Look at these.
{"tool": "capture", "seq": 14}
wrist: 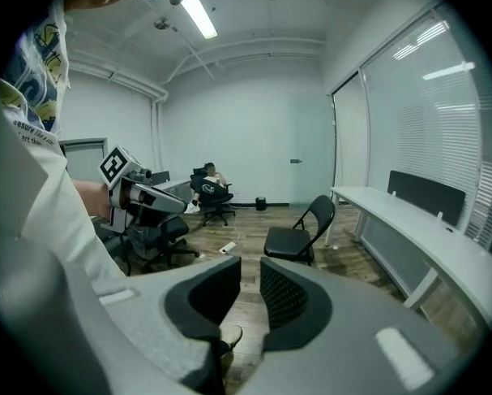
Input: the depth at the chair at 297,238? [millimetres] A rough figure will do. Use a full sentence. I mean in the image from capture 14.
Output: The chair at 297,238 appears at a camera distance of 1026 mm.
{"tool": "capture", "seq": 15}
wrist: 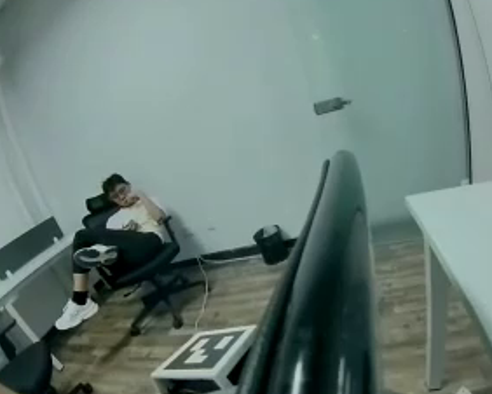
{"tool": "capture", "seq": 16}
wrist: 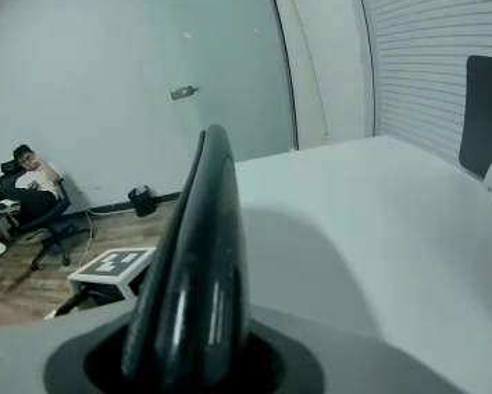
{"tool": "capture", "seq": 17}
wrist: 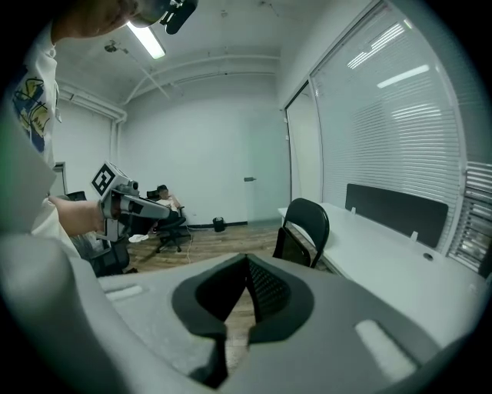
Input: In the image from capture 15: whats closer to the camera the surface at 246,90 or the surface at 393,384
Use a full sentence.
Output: Depth-wise, of the surface at 246,90 and the surface at 393,384, the nearer is the surface at 393,384.
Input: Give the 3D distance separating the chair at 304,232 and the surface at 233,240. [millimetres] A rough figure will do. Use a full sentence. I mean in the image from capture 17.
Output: As the crow flies, the chair at 304,232 to the surface at 233,240 is 1523 mm.
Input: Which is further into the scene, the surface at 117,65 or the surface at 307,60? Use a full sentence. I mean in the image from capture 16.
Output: Depth comparison of the surface at 117,65 and the surface at 307,60: the farther is the surface at 307,60.
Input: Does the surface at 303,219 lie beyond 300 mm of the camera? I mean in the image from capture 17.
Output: Yes.
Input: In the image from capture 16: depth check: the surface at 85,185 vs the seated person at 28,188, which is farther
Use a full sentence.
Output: Of the surface at 85,185 and the seated person at 28,188, the camera is farther from the surface at 85,185.
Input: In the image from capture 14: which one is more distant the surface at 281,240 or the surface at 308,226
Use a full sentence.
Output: As for the surface at 281,240 and the surface at 308,226, the farther away is the surface at 308,226.
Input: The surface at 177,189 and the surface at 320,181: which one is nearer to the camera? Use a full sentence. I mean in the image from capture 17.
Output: Measured from the camera, the closer of the surface at 177,189 and the surface at 320,181 is the surface at 320,181.
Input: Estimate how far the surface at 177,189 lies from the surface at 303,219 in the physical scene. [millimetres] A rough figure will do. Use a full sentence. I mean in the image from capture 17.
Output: The estimated distance from the surface at 177,189 to the surface at 303,219 is 2418 mm.
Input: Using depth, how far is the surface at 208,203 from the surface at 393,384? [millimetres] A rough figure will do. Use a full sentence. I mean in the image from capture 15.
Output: The straight-line distance between the surface at 208,203 and the surface at 393,384 is 1852 mm.
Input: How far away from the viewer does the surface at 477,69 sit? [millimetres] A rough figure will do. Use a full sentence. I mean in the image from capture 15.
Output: The surface at 477,69 has a depth from the camera of 1309 mm.
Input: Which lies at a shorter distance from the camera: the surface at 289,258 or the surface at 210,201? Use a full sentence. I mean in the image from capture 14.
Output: Of the surface at 210,201 and the surface at 289,258, the one nearer the lens is the surface at 289,258.
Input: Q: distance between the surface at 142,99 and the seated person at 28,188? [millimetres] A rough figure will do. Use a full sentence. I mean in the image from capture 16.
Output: The distance from the surface at 142,99 to the seated person at 28,188 is 1262 mm.
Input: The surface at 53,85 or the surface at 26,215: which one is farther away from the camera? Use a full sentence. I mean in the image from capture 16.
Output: Measured from the camera, the farther of the surface at 53,85 and the surface at 26,215 is the surface at 53,85.
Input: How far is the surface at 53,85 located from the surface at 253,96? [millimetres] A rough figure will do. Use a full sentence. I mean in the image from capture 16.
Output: The 3D distance between the surface at 53,85 and the surface at 253,96 comes to 1843 mm.
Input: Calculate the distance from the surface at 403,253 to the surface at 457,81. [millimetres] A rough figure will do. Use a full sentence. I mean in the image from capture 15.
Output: A straight line from the surface at 403,253 to the surface at 457,81 would be 1144 mm long.
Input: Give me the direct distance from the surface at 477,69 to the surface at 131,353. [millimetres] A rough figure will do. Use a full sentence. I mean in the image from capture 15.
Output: Measured in 3D, the distance from the surface at 477,69 to the surface at 131,353 is 3059 mm.
